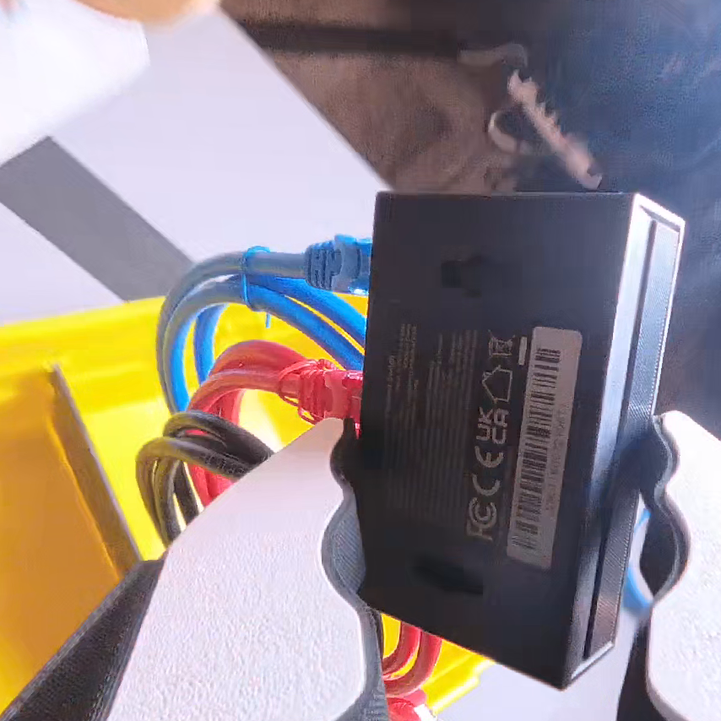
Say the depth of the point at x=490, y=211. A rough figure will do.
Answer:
About 12cm.
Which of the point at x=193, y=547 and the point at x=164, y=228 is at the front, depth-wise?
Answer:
The point at x=193, y=547.
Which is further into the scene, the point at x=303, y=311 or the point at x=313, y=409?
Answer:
The point at x=303, y=311.
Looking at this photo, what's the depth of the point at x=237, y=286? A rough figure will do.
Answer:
About 19cm.
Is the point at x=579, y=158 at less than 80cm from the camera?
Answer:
Nope.
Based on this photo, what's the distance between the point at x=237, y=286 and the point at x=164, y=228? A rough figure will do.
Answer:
About 26cm.
